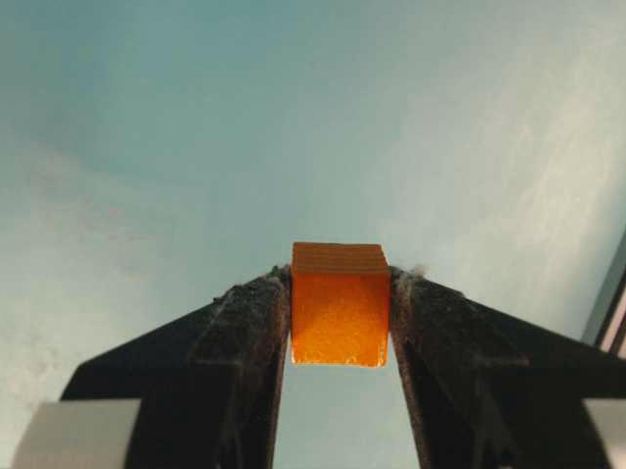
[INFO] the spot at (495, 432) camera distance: 8.0 centimeters
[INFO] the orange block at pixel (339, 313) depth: 14.2 centimeters
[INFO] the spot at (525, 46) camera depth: 36.2 centimeters
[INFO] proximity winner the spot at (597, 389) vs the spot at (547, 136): the spot at (597, 389)
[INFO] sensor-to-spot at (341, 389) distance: 41.2 centimeters
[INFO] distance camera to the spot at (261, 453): 11.7 centimeters
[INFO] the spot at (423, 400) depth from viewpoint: 12.3 centimeters
